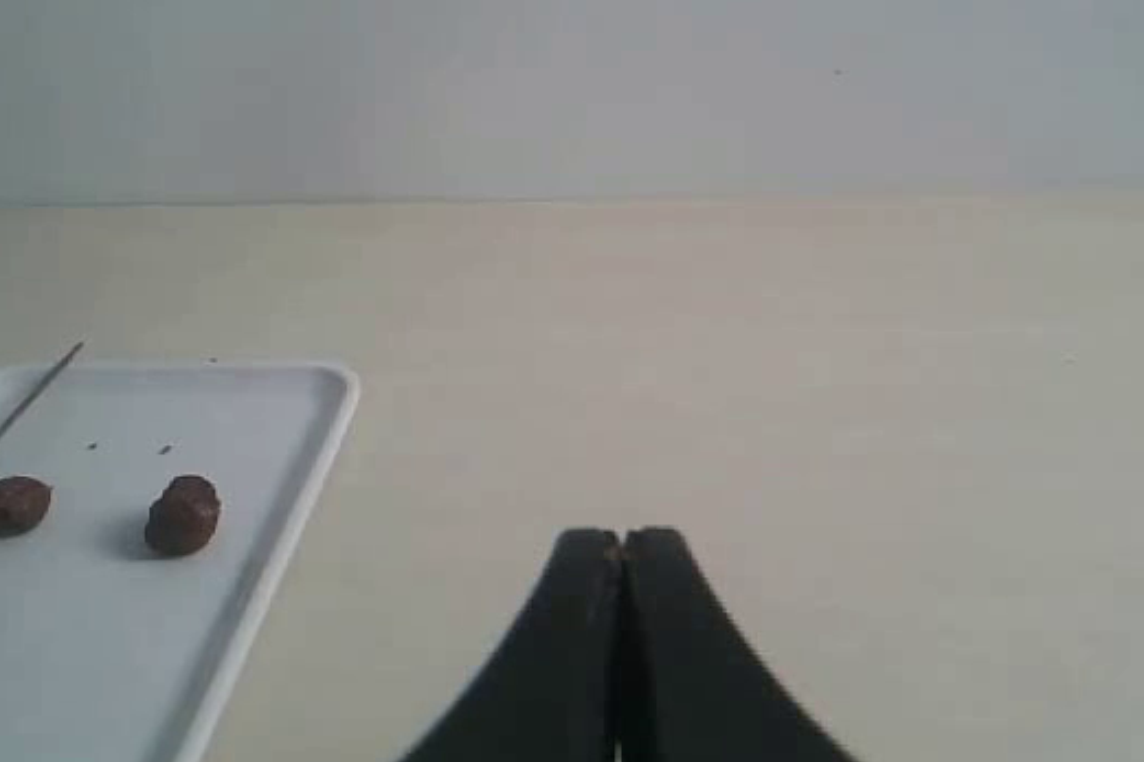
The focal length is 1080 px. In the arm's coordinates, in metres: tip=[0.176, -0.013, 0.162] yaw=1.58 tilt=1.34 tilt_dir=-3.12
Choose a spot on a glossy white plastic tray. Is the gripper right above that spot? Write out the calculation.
Glossy white plastic tray: pixel (86, 655)
Going straight down, the gripper lands: below the picture
Offset right in the picture ~ -0.190 m
Offset up in the picture ~ 0.163 m
Picture right, in the arm's axes = (cos(yaw), sin(yaw)) = (cos(1.58), sin(1.58)) = (-0.009, 1.000)
Picture up, in the arm's axes = (-sin(yaw), cos(yaw)) = (-1.000, -0.009)
Move = offset right * picture right + offset up * picture up = -0.190 * (-0.009, 1.000) + 0.163 * (-1.000, -0.009) = (-0.161, -0.191) m
New position = tip + move = (0.176, -0.013) + (-0.161, -0.191) = (0.015, -0.204) m
Length of the move = sqrt((-0.161)**2 + (-0.191)**2) = 0.250 m
Lined up (within 0.02 m)? 0.250 >= 0.02, so no
